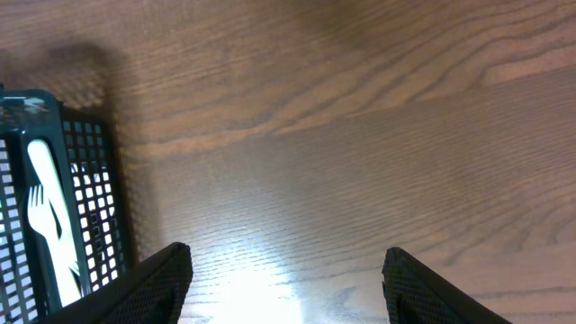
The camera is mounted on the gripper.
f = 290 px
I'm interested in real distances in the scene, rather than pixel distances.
The distance of the point at (x=154, y=18) from the point at (x=171, y=296) is about 32 cm.
Going straight from the point at (x=526, y=121) to the point at (x=127, y=157) covers 43 cm.
Of the two, the point at (x=171, y=296) and the point at (x=526, y=121), the one nearest the camera is the point at (x=171, y=296).
